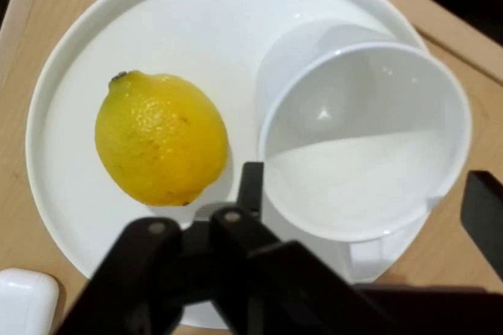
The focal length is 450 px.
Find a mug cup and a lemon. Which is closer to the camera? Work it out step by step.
Mug cup: at (325, 91), depth ≈ 26.0 cm
Lemon: at (160, 140), depth ≈ 21.7 cm
Depths: 21.7 < 26.0
Answer: lemon
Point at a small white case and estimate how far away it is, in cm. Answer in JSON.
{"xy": [19, 305], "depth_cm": 30.9}
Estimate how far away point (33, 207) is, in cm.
29.7
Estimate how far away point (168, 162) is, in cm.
21.9
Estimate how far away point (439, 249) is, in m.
0.353
